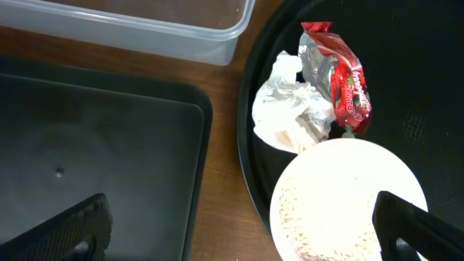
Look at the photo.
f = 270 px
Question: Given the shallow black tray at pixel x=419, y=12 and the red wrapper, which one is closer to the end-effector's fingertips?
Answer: red wrapper

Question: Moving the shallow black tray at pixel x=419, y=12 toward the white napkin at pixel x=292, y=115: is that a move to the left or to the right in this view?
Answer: left

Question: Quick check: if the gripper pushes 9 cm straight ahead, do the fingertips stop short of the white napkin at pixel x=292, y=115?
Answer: yes

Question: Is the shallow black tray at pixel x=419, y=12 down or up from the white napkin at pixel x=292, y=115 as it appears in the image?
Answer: up

